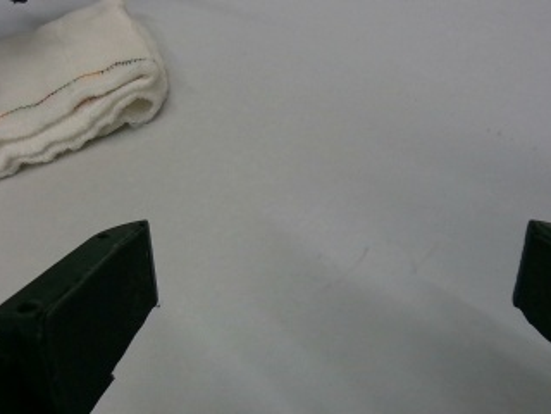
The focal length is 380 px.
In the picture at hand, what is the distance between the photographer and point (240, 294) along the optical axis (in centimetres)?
14.2

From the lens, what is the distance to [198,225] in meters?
0.166

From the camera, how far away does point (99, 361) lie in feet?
0.238

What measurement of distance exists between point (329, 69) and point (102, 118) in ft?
0.417

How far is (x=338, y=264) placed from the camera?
139mm

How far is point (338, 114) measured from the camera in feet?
0.607

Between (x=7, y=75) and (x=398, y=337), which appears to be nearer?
(x=398, y=337)

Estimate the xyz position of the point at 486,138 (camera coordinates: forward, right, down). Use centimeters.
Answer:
(15.5, 9.1, -2.9)

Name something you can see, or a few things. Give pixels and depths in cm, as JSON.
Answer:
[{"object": "cloth", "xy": [38, 95], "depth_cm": 23.7}]

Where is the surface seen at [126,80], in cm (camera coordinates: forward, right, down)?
(21.6, -8.3, -7.1)

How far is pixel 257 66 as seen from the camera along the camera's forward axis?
226 millimetres

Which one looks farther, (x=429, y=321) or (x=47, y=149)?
(x=47, y=149)

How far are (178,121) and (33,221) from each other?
88mm

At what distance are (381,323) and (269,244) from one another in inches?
2.08

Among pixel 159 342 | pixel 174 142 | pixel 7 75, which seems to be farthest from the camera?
pixel 7 75

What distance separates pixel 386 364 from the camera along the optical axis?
115mm

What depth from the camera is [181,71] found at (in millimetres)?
241

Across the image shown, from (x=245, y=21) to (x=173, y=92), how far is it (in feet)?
0.255
